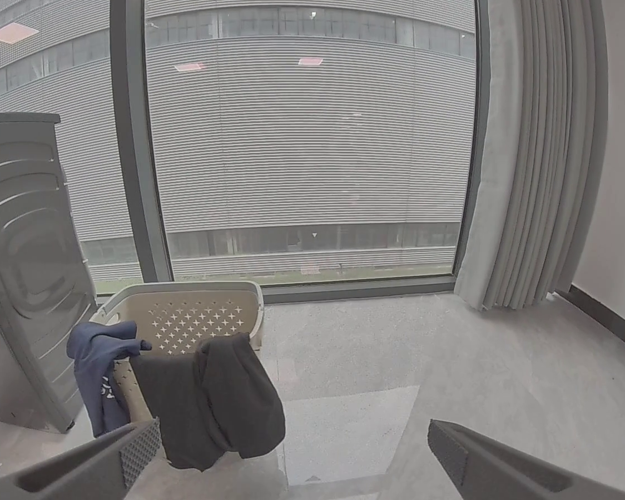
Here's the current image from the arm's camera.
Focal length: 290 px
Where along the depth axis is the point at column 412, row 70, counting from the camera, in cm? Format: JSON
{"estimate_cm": 112.7}
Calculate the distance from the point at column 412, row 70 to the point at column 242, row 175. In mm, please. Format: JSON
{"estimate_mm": 856}
